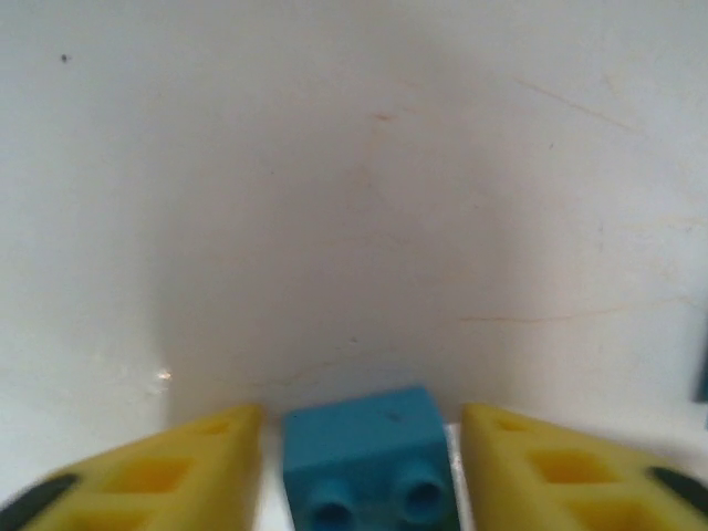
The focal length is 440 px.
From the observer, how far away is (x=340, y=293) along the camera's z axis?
0.089m

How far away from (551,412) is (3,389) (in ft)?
0.383

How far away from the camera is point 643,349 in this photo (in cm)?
9.9

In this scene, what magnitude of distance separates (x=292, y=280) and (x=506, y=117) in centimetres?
5.3

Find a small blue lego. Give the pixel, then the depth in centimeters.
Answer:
[365,443], 7.5 centimeters

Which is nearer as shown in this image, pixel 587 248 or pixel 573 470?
pixel 573 470

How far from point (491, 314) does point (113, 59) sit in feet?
0.287

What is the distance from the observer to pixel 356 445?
7.5 centimetres

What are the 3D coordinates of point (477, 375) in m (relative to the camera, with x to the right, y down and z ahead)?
(0.027, 0.024, 0.096)

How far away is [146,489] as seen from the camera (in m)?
0.072

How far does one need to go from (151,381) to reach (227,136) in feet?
0.169

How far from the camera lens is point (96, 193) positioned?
0.262ft

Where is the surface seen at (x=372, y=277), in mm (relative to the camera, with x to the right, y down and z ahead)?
(4, 2, 89)

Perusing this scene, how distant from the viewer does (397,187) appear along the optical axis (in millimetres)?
85

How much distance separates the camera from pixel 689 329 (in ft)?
0.326

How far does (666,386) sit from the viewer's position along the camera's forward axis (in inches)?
4.01
